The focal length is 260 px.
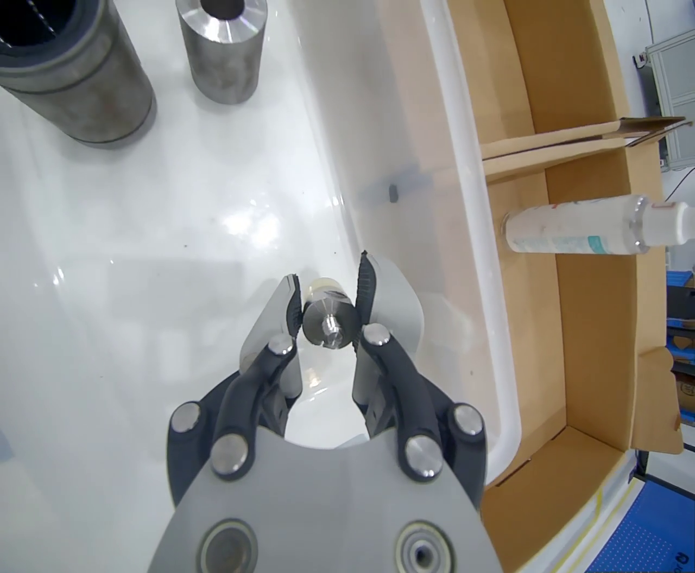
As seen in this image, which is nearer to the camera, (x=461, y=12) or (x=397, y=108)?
(x=397, y=108)

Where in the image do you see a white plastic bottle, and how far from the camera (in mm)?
(575, 230), 176 mm

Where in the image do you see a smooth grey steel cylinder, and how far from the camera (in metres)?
[222,50], 0.110 metres

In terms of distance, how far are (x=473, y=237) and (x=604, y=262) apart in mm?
239

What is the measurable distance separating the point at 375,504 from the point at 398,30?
6.02 inches

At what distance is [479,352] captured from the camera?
115 millimetres

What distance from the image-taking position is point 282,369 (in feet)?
0.273

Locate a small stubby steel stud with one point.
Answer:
(326, 325)

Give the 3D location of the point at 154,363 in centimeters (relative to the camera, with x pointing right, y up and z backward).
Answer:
(-10.7, -5.2, -15.1)

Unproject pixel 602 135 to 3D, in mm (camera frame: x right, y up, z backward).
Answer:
(205, 107, -178)

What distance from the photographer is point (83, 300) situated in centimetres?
13.7

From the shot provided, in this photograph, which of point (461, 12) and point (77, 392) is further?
point (461, 12)

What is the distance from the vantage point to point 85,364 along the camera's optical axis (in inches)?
5.47

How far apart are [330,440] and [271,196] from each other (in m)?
0.182

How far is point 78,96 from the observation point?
0.090m

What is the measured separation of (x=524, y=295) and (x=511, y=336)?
4.3cm

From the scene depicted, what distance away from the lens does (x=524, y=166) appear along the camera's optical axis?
5.82 inches

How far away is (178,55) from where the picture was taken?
0.142m

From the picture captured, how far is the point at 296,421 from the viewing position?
18.3 centimetres

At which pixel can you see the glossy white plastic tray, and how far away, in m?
[466, 216], 0.099 m

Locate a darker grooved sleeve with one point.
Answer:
[70,81]

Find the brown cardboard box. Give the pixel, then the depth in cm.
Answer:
[593,325], 25.0 cm

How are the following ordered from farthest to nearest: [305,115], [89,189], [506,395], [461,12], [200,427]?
[461,12] > [305,115] > [89,189] > [506,395] > [200,427]
